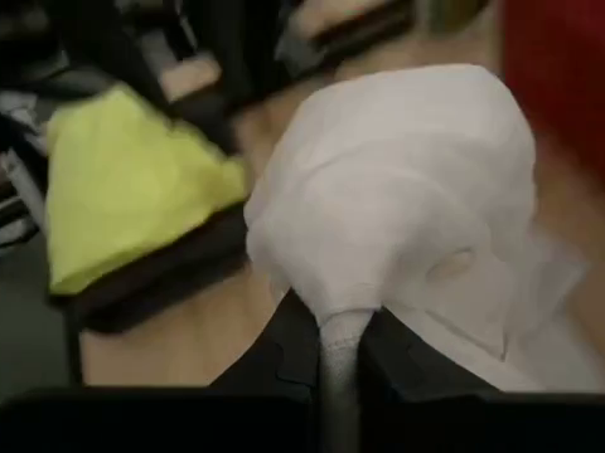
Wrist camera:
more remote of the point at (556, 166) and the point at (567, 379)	point at (556, 166)
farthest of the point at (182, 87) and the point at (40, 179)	point at (182, 87)
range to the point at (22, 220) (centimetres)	60.7
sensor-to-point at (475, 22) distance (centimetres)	60.6
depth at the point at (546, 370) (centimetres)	36.5
